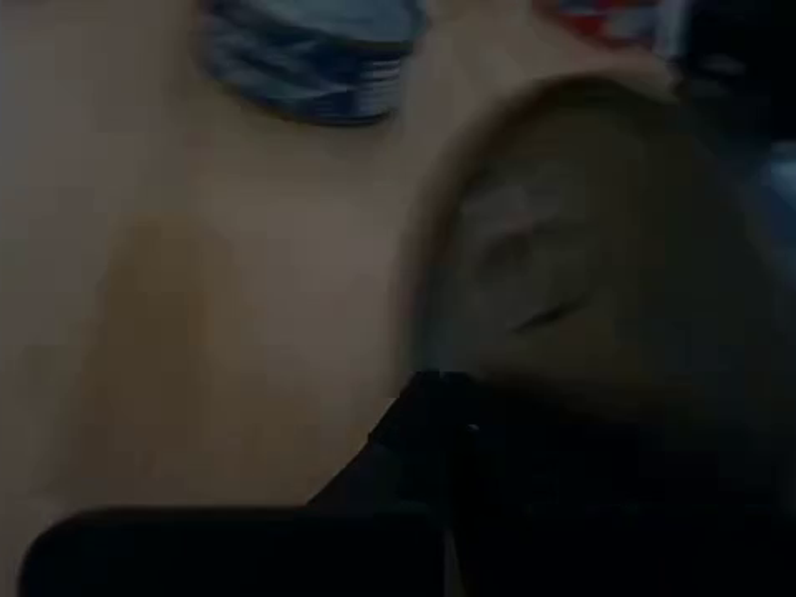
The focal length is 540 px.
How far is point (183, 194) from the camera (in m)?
0.151
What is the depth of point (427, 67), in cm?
25.9
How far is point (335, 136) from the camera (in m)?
0.194
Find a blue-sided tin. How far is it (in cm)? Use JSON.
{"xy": [309, 55], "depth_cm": 17.5}
